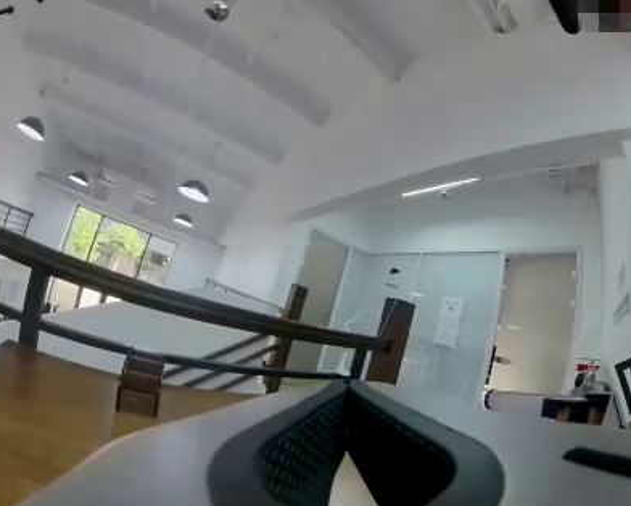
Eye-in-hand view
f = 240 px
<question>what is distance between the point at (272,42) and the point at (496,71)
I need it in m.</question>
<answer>2.47 meters</answer>
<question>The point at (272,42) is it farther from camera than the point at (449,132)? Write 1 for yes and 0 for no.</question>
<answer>1</answer>
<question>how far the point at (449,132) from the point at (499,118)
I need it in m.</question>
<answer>0.35 meters</answer>
